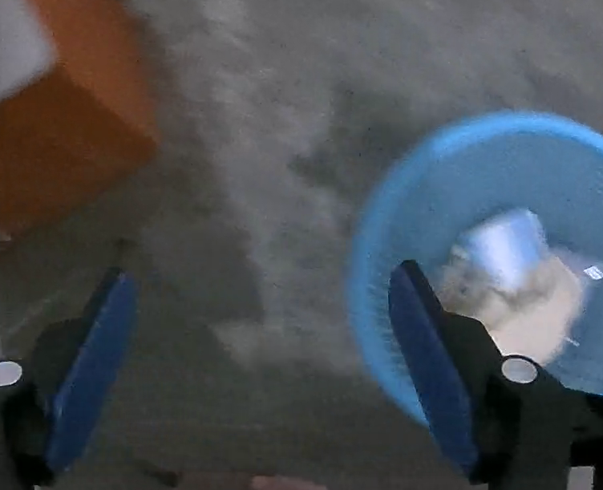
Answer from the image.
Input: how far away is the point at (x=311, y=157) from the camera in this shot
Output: 68.1 centimeters
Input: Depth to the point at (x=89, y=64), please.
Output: 63.4 centimeters
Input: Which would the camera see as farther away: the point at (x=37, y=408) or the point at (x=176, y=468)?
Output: the point at (x=176, y=468)
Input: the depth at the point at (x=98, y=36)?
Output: 72.1 centimeters
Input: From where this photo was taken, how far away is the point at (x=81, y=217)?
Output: 80.9 centimeters
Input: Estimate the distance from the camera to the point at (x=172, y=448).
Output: 61.9 centimeters
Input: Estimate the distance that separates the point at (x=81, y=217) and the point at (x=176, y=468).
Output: 46.1 centimeters
